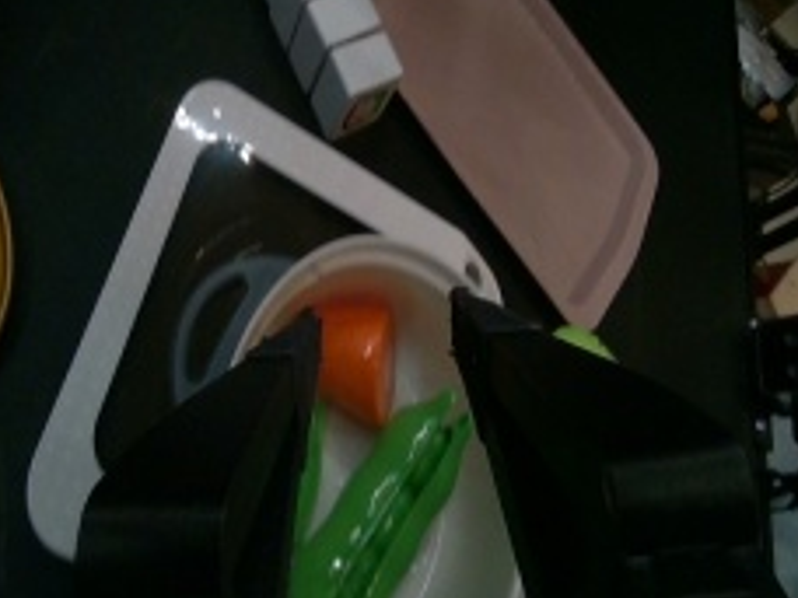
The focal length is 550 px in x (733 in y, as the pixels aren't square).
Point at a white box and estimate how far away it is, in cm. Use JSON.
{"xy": [358, 82], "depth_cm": 25.7}
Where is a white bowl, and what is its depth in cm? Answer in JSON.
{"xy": [467, 557], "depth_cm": 21.1}
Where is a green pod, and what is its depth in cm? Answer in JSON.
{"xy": [397, 557], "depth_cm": 19.7}
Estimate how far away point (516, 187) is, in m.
0.330
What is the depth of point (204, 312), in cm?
22.2
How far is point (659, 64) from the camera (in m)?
0.423
